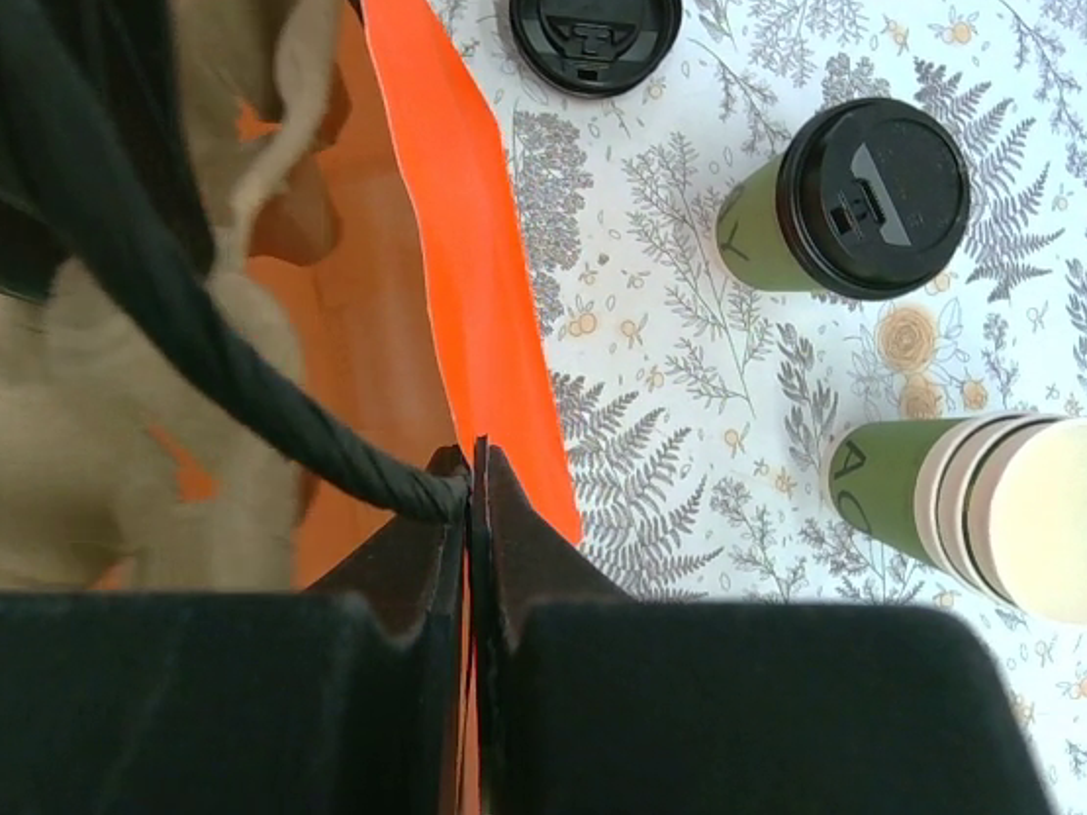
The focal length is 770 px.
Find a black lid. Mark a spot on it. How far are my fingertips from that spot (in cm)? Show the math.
Where the fingertips would meet: pixel (471, 462), depth ≈ 14.9 cm
Black lid: pixel (598, 0), depth ≈ 42.0 cm
Ahead = object depth − fingertip depth = 42.0 − 14.9 = 27.1 cm
Right of the fingertips ≈ 6.7 cm
Down from the fingertips ≈ -21.8 cm
Distance = √(ahead² + right² + down²) = √(27.1² + 6.7² + (-21.8)²) = 35.4 cm
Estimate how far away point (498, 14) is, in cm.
42.7
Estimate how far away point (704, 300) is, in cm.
44.4
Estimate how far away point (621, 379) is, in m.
0.436
